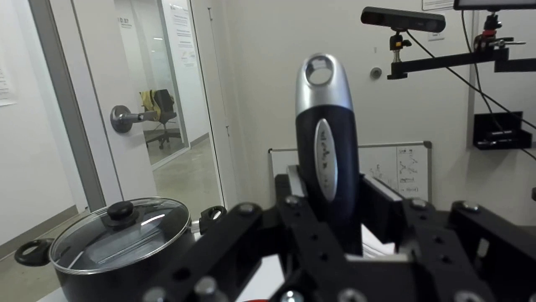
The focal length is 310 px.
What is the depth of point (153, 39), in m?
4.070
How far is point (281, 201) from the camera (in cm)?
13.0
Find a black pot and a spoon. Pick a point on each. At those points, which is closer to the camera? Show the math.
Black pot: at (101, 285), depth ≈ 48.5 cm
Spoon: at (326, 155), depth ≈ 14.3 cm
Comparison: 14.3 < 48.5
Answer: spoon
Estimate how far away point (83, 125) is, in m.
0.929
